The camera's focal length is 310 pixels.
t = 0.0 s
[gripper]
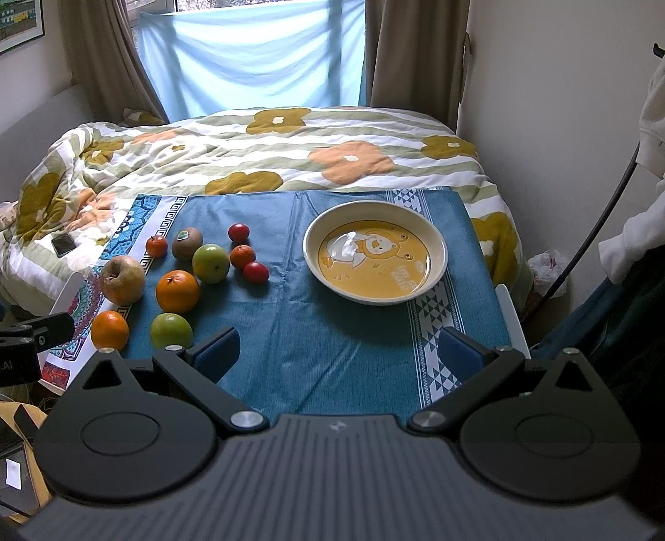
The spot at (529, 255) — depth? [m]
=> 0.985
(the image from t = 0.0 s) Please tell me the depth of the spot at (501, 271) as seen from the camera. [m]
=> 0.708
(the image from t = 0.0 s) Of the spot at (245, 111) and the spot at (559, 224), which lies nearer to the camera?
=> spot at (559, 224)
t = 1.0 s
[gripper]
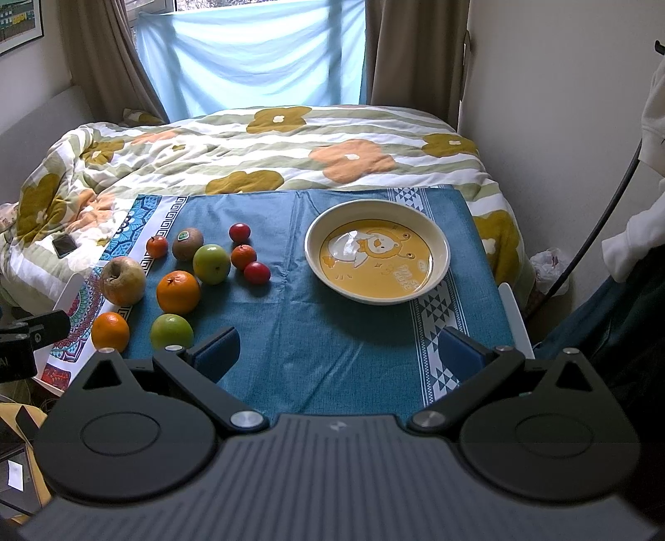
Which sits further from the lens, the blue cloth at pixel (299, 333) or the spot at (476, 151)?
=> spot at (476, 151)
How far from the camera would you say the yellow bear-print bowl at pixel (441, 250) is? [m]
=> 0.427
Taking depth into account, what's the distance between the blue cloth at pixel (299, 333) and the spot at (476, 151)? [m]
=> 1.068
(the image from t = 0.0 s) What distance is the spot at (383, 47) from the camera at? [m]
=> 1.261
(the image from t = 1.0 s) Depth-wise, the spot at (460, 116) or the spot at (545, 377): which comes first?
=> spot at (545, 377)
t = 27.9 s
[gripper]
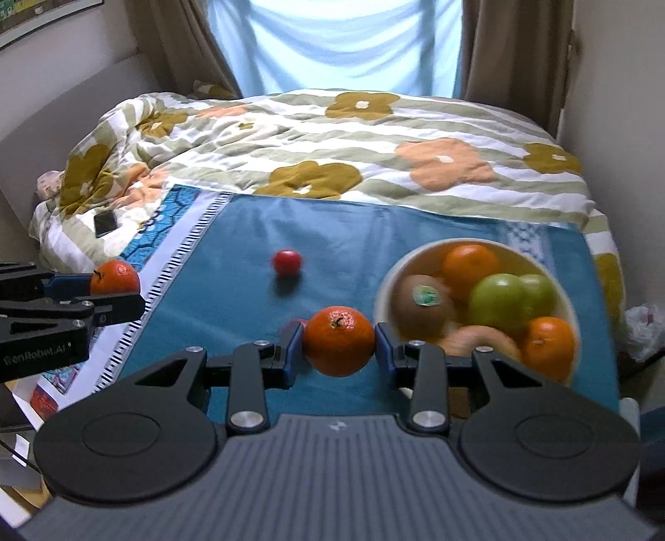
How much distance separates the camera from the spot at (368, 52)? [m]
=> 1.306
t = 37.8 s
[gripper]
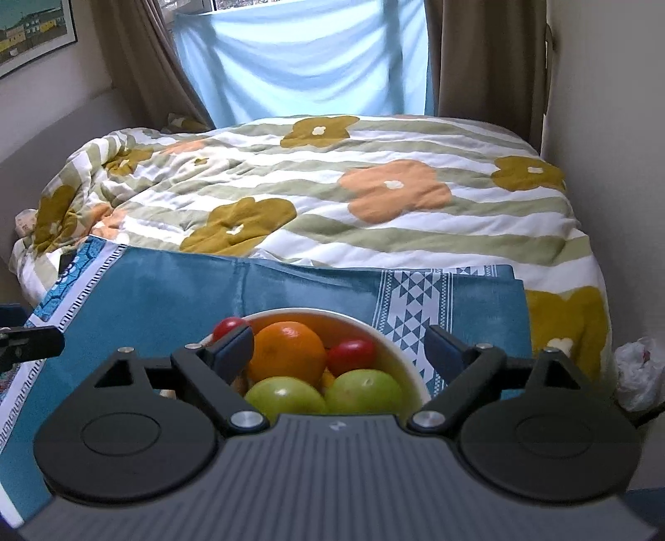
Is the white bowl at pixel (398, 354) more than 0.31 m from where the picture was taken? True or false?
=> false
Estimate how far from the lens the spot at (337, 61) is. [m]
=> 1.268
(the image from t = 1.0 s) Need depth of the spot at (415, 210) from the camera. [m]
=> 0.473
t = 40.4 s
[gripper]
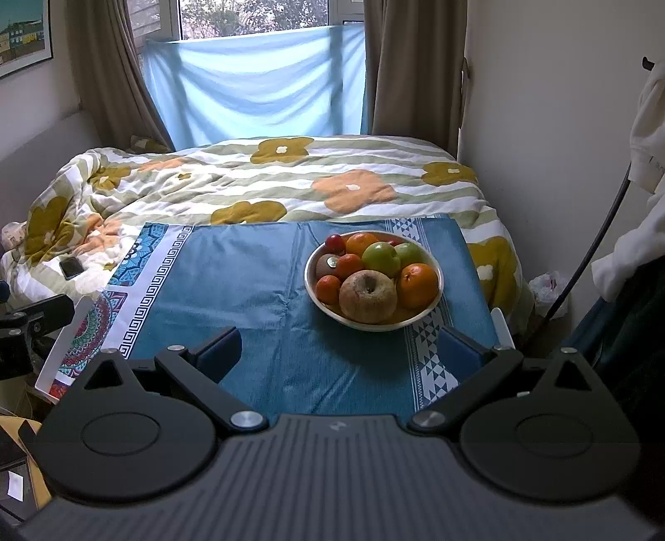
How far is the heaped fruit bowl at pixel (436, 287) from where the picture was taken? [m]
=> 0.402
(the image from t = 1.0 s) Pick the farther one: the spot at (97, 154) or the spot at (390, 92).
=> spot at (390, 92)
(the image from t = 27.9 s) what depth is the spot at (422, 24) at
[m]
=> 1.140
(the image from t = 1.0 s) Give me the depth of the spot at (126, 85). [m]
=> 1.316
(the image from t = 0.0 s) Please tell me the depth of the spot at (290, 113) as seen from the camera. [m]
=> 1.297
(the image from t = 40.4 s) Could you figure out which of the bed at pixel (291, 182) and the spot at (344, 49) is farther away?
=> spot at (344, 49)
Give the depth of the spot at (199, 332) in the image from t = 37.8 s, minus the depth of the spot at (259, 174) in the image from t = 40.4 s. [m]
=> -0.901
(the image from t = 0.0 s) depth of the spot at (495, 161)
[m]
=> 1.169
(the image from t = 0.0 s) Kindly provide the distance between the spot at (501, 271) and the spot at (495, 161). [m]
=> 0.696
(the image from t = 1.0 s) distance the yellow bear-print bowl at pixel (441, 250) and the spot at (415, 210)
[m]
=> 0.082
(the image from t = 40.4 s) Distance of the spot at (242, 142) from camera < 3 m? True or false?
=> true
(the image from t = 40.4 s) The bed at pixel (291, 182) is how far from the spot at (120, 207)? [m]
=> 0.736
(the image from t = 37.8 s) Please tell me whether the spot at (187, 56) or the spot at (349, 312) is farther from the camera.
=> spot at (187, 56)
